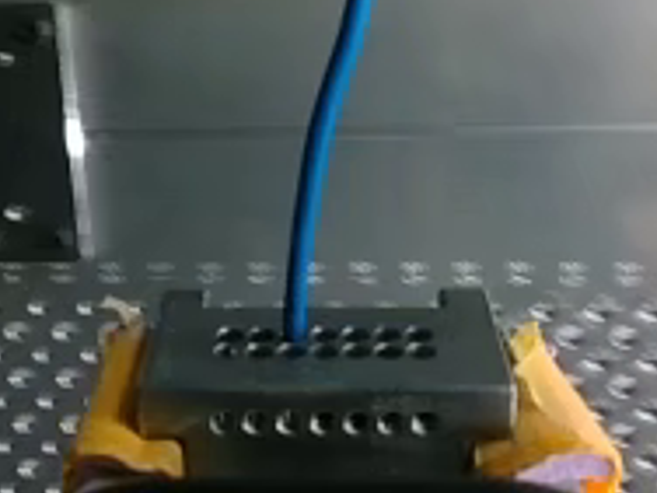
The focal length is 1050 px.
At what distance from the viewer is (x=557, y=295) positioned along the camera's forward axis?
15.92 inches

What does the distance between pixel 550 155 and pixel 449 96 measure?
44 mm

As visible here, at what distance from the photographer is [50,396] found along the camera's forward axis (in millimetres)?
433

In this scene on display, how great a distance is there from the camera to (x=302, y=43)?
0.387 meters

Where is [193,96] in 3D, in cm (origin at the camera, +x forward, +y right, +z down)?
(39.5, -5.1, -5.7)

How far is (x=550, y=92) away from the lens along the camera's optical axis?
38.5 cm

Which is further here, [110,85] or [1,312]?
[1,312]

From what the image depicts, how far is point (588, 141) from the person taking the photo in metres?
0.389

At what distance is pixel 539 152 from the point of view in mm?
391

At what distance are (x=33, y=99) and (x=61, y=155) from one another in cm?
2.3

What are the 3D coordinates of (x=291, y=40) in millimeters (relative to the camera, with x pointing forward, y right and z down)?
(387, -14, -76)

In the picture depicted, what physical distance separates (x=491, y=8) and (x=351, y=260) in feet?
0.353

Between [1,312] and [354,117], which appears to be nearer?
[354,117]

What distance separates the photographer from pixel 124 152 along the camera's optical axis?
0.402 meters

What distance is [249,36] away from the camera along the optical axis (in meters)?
0.387

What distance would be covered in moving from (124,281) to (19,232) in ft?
0.147

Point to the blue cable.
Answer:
(323, 120)

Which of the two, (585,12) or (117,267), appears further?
(117,267)
